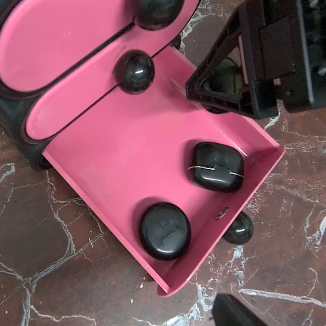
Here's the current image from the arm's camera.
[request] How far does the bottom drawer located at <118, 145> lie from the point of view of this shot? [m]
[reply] It's 0.249 m away.
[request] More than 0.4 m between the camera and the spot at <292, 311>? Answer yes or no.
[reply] No.
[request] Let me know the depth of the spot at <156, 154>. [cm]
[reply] Its depth is about 26.1 cm.
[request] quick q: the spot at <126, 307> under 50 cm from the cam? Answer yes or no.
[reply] Yes.
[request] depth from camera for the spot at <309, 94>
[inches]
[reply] I'd say 5.9 in.
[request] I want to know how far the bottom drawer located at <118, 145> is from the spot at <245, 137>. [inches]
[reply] Close to 5.1 in.
